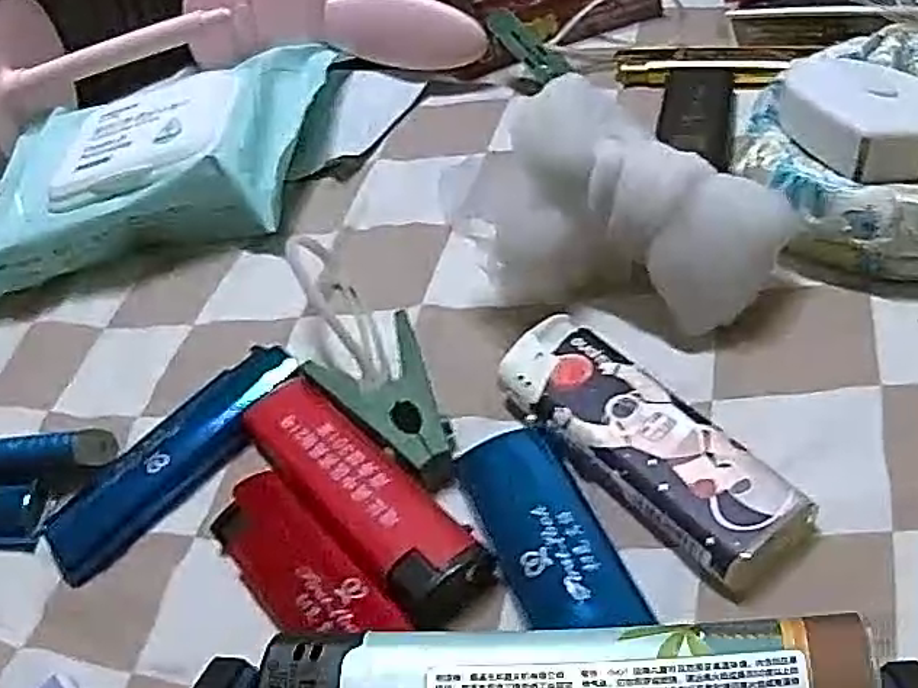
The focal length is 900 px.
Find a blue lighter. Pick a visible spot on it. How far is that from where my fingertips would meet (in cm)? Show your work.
Where the fingertips would meet: at (577, 684), depth ≈ 12.9 cm
Blue lighter: at (564, 574), depth ≈ 16.8 cm
Ahead = object depth − fingertip depth = 16.8 − 12.9 = 3.9 cm
Right of the fingertips ≈ -0.2 cm
Down from the fingertips ≈ -1.1 cm
Total distance = √(ahead² + right² + down²) = √(3.9² + (-0.2)² + (-1.1)²) = 4.1 cm
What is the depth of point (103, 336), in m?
0.26
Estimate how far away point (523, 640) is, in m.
0.11
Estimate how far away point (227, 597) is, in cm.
18.7
